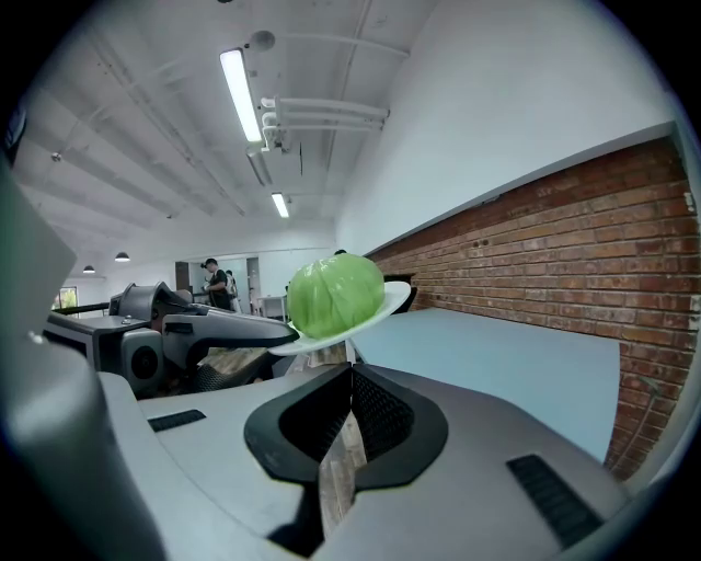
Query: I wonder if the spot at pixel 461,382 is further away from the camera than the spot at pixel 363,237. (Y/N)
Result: N
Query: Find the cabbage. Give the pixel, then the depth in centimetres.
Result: 334,295, 13 cm
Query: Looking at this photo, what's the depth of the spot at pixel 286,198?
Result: Approx. 325 cm
